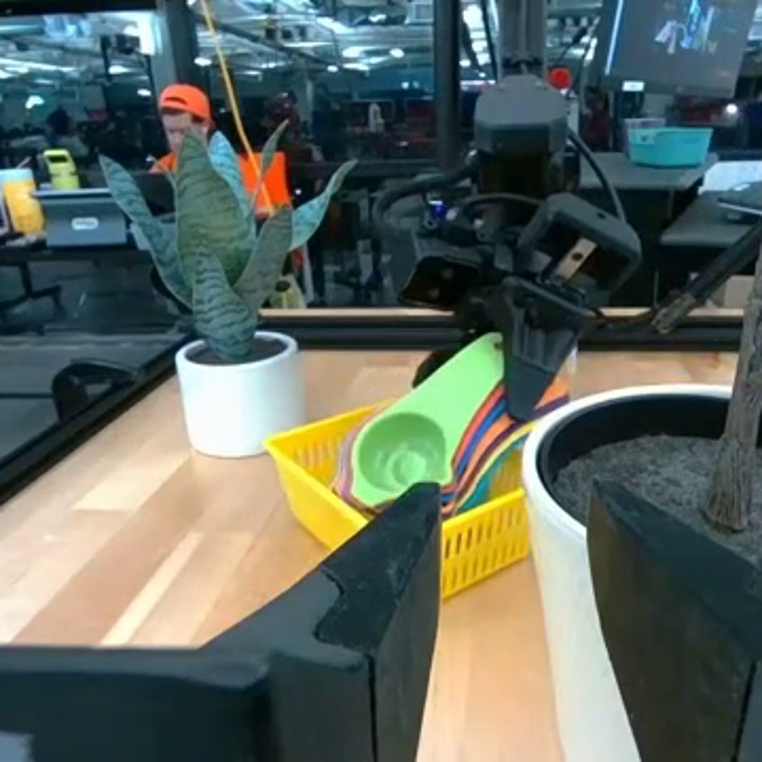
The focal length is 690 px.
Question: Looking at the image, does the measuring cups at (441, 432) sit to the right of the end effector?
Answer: no

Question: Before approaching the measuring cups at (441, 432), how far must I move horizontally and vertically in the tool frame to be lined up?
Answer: left by 0.015 meters; down by 0.093 meters

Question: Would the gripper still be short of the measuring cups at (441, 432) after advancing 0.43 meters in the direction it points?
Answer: no

